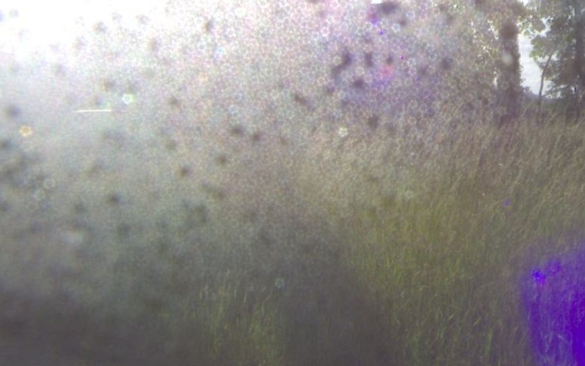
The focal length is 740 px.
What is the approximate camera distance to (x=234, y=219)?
6187mm

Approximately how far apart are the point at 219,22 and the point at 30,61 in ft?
107

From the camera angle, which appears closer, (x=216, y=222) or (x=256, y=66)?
(x=216, y=222)

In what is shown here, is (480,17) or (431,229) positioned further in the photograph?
(480,17)

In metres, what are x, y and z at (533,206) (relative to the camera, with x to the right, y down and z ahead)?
(1.42, 0.15, 4.27)

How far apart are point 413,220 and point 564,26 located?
54.6 ft

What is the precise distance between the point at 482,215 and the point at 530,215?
757 mm

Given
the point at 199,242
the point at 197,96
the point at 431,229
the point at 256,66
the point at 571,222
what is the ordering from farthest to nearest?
the point at 256,66 > the point at 197,96 > the point at 199,242 > the point at 431,229 > the point at 571,222

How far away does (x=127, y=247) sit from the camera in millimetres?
6031

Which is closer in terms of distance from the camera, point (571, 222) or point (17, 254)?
point (571, 222)

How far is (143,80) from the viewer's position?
55.6 meters

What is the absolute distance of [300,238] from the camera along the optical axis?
480cm

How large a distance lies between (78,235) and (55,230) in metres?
0.28

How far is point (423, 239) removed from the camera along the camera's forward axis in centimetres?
492

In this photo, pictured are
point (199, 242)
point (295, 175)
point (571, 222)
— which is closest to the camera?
point (571, 222)

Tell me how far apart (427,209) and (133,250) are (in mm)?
2427

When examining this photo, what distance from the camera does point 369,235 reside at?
4687mm

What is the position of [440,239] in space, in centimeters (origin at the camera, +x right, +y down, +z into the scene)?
(98, 36, 486)

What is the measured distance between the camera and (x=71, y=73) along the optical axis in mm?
51566

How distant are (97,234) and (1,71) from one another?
52.6 meters

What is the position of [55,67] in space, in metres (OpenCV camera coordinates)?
(-14.69, -7.18, 51.20)

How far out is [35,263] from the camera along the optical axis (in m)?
6.25

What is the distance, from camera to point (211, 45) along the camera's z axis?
2644cm
